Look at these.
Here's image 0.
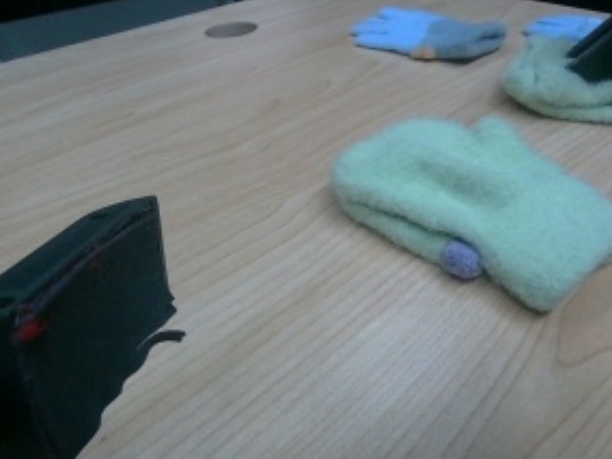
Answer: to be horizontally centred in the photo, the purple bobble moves left.
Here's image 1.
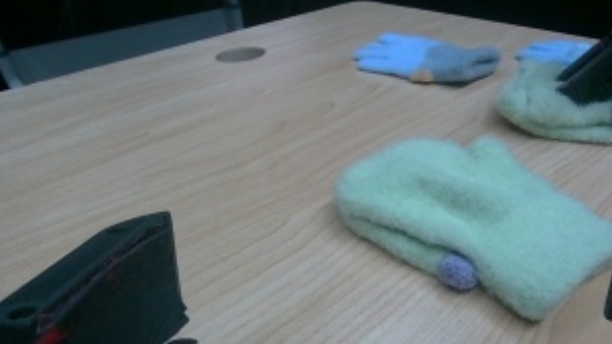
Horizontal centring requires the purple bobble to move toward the left.
